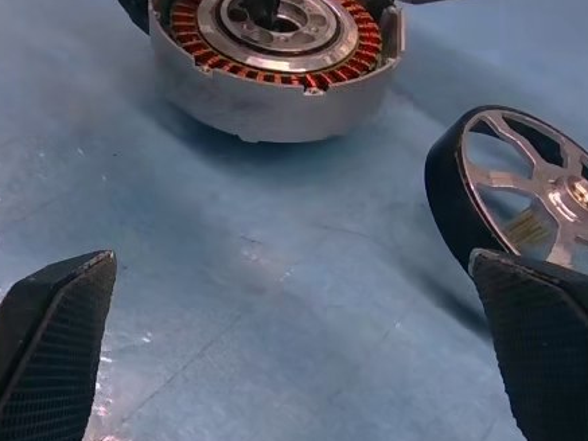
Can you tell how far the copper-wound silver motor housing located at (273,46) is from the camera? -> Approximately 0.194m
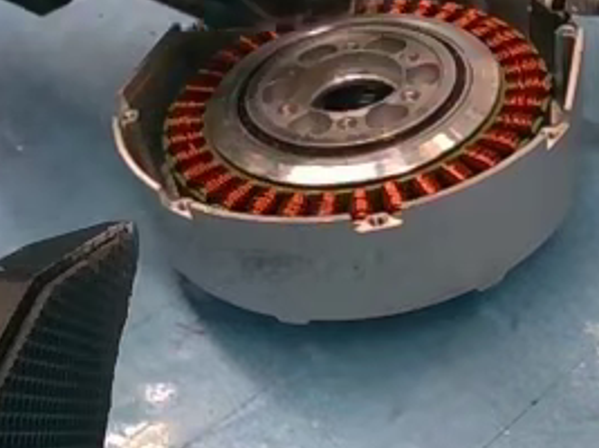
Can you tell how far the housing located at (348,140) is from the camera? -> Approximately 0.169m
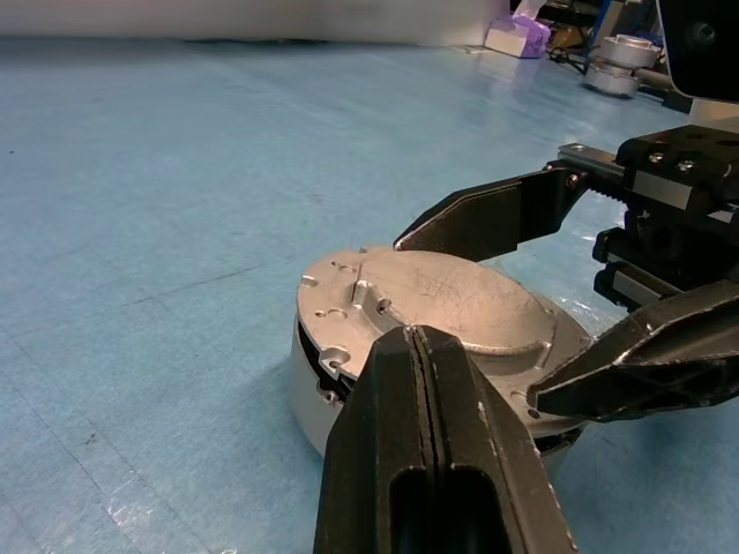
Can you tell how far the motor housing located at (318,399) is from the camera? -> Approximately 0.111m
